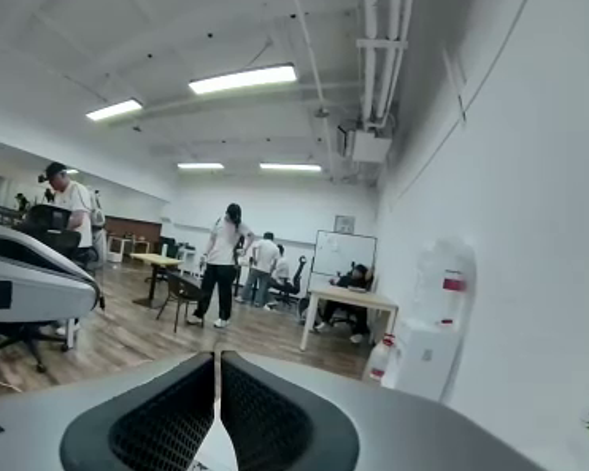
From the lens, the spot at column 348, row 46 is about 2.33 m away.
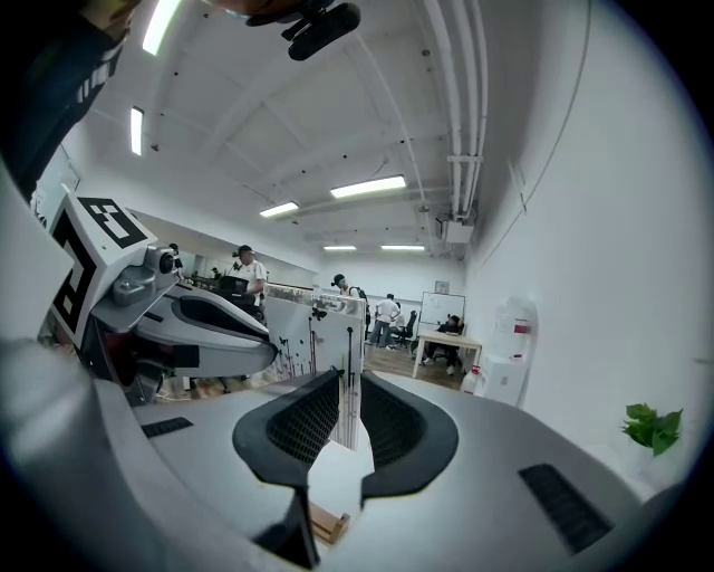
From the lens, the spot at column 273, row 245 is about 4.69 m away.
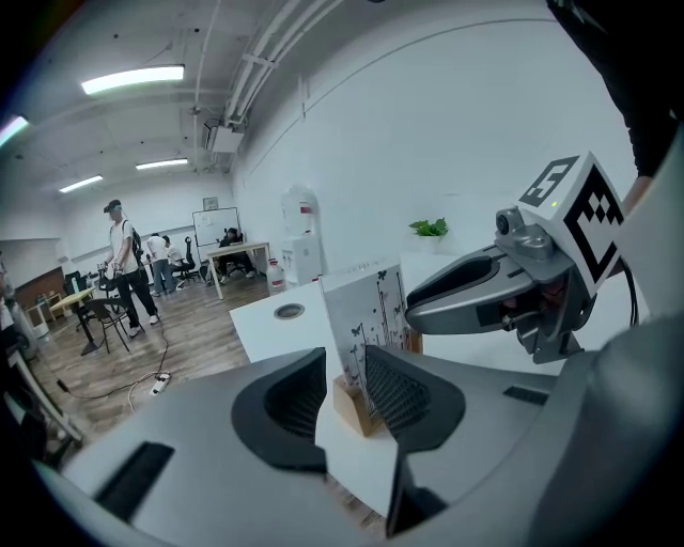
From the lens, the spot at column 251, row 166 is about 2.37 m away.
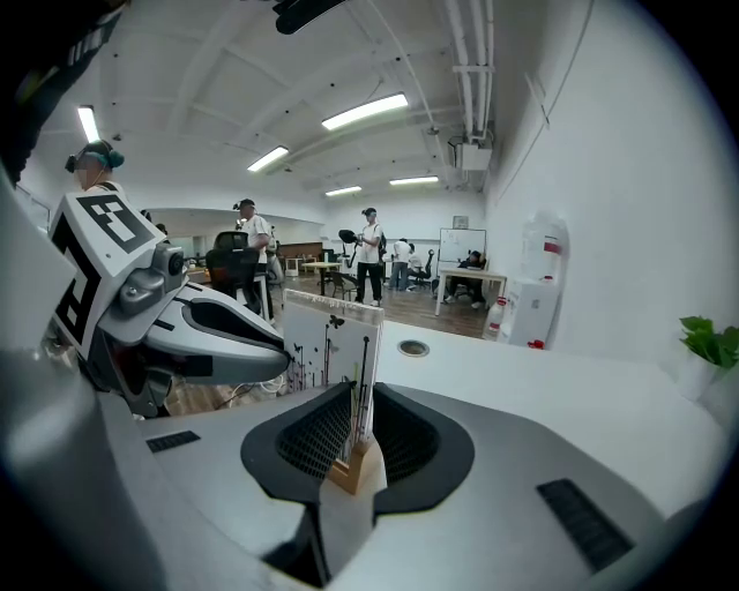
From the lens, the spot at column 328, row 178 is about 4.20 m away.
